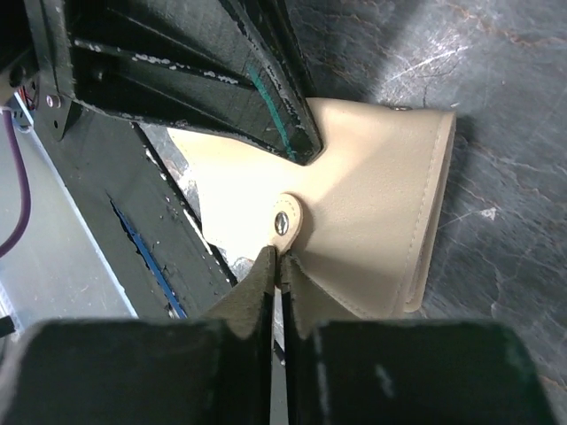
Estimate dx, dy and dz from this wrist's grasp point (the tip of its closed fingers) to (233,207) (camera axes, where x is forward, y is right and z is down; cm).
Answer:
(1.2, -2.0, -2.0)

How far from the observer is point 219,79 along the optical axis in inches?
4.05

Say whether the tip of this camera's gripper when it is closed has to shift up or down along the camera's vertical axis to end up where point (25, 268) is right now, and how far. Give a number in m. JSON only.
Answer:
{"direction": "down", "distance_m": 0.050}

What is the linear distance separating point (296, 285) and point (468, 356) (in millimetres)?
70

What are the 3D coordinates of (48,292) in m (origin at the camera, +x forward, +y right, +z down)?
(0.388, -0.264, 0.089)

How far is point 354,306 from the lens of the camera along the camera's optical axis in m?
0.132

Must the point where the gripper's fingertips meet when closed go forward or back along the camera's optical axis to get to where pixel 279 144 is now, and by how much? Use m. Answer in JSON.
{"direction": "back", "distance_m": 0.029}

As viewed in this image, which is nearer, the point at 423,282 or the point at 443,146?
the point at 443,146

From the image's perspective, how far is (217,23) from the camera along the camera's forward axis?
91 millimetres

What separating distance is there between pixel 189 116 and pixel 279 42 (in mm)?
38

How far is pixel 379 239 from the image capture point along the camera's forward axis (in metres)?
0.119

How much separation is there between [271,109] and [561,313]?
0.109m

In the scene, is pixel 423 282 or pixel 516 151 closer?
pixel 516 151

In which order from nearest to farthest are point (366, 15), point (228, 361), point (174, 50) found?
1. point (228, 361)
2. point (174, 50)
3. point (366, 15)

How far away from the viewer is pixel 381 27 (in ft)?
0.382

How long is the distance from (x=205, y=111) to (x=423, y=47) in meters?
0.074

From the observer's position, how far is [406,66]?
115 mm

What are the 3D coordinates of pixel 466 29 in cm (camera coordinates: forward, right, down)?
(10.2, 5.5, -5.5)

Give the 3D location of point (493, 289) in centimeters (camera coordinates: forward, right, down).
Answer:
(11.5, 7.1, 2.5)

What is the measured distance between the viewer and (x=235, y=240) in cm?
16.7

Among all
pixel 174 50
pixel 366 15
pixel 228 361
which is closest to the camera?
pixel 228 361

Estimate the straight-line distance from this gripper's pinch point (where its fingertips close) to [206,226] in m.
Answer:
0.048

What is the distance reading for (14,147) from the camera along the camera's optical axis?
319 mm

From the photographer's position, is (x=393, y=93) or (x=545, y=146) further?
(x=393, y=93)

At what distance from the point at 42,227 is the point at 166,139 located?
0.794ft

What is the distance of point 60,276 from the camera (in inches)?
13.93

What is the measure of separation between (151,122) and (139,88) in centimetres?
1.2
